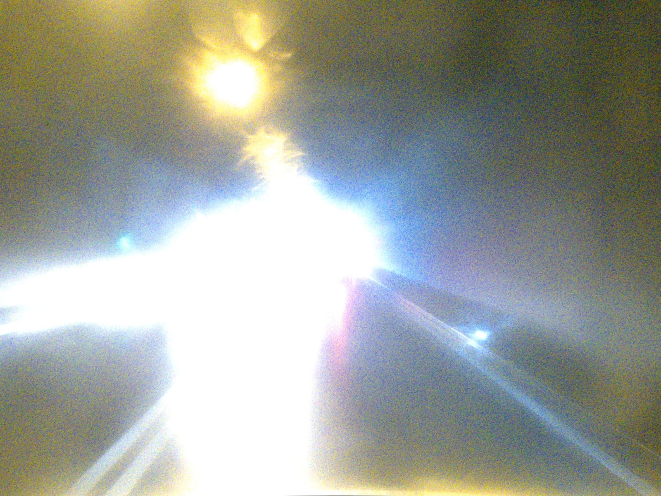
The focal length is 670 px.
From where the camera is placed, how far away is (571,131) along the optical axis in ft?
32.8

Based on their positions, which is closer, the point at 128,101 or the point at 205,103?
the point at 128,101

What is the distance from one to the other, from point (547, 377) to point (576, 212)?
3.90 m

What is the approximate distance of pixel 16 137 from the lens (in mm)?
14159

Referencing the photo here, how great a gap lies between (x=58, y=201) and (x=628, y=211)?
13.7 metres

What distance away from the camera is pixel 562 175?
1079 cm

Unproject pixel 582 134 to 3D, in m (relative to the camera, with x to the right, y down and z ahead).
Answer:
(3.54, -1.52, 9.34)

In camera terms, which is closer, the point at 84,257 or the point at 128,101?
the point at 128,101

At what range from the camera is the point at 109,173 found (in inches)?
804

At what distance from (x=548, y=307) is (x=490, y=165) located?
458cm

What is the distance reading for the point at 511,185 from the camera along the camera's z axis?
13.3 metres

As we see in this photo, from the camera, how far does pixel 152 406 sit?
627 centimetres

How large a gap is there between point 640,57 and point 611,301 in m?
2.90

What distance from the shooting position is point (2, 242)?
1377 centimetres

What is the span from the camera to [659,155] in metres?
7.52

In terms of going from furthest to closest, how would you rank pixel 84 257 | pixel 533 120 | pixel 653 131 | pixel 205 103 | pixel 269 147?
pixel 269 147 > pixel 84 257 > pixel 205 103 > pixel 533 120 > pixel 653 131

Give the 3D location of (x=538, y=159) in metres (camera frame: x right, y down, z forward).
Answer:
(3.59, -1.46, 11.46)

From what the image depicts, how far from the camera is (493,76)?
1265 centimetres

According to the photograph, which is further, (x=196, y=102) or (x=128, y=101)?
(x=196, y=102)

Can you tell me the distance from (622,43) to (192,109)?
41.2 ft

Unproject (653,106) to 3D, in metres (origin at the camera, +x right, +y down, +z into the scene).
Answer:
(3.70, -1.55, 7.60)

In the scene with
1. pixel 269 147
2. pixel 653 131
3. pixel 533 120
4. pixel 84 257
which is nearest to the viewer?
pixel 653 131

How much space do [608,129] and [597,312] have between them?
91.2 inches
